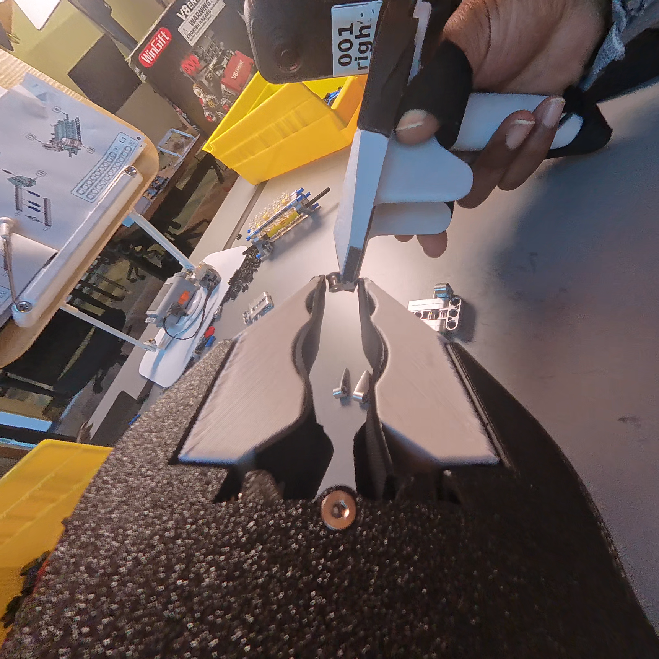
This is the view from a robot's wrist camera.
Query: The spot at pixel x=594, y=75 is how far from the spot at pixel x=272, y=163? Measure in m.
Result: ~0.447 meters
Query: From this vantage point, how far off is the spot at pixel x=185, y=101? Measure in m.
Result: 0.567 meters from the camera.
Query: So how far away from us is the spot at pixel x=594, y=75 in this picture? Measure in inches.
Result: I'd say 6.0 inches.
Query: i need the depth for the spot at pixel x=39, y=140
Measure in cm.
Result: I'd say 35.0 centimeters.
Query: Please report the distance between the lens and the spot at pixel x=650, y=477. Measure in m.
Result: 0.112 meters.
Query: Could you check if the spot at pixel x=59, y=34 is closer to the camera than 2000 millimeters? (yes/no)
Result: No
